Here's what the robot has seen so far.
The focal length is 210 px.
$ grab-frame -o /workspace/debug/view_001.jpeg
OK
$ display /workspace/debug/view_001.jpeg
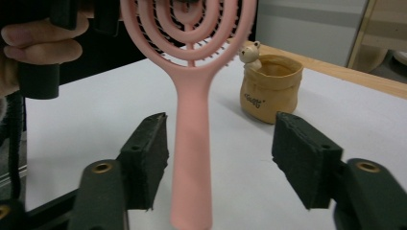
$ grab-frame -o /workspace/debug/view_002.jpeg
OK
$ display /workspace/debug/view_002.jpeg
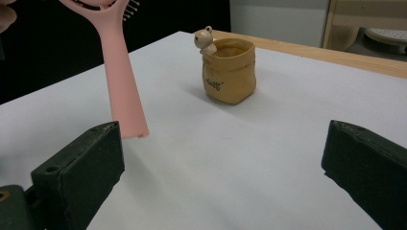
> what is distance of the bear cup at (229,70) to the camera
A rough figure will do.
28 centimeters
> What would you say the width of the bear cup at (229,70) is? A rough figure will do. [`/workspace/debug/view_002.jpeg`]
7 centimeters
